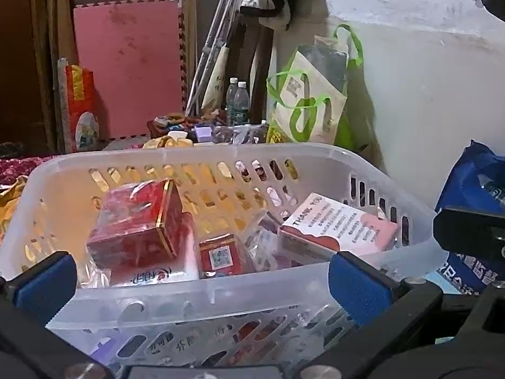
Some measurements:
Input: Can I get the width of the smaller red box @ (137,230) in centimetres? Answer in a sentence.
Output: That'd be about 5.4 centimetres.
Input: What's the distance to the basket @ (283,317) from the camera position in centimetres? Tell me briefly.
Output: 21.3 centimetres, roughly.
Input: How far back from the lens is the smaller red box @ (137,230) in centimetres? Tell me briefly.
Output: About 22.0 centimetres from the camera.
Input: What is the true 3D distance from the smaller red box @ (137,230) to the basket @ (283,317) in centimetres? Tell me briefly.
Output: roughly 9.6 centimetres
